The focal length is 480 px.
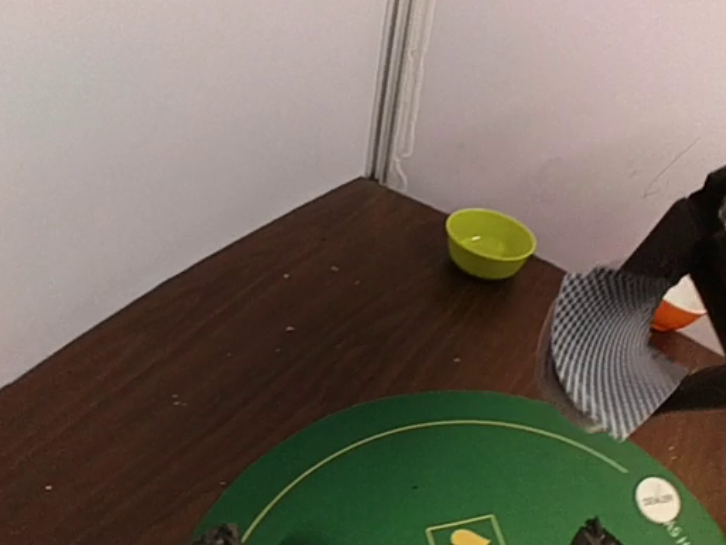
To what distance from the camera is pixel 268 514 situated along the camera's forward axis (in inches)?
12.62

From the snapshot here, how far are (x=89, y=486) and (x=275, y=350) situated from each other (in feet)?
0.715

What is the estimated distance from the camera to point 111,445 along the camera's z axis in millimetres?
352

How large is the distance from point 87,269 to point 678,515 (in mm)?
620

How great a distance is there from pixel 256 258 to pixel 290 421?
0.786 ft

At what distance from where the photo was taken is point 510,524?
0.324 metres

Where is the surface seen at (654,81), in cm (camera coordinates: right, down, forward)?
(35.4, -24.6, 48.3)

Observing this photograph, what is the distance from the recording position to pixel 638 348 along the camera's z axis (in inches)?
6.38

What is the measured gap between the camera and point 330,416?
39.7 cm

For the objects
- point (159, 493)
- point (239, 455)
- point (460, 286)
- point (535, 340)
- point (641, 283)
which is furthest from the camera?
point (460, 286)

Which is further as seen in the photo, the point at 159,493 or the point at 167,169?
the point at 167,169

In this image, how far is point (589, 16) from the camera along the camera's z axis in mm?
499

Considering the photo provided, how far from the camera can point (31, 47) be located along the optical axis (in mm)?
302

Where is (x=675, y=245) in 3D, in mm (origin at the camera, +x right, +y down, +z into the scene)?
(121, -13, 158)

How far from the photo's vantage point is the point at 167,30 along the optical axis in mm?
401

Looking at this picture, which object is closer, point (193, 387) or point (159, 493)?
point (159, 493)

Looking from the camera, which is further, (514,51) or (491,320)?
(514,51)

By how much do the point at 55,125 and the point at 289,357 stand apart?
31.1cm

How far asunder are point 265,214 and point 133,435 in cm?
35.4

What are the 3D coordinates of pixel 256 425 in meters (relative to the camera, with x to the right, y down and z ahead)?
(-0.092, 0.129, 0.386)

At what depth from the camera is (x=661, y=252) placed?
0.532 feet

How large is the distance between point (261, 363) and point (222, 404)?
0.191 feet

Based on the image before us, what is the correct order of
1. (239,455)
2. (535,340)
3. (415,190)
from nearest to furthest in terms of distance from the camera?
(239,455), (535,340), (415,190)
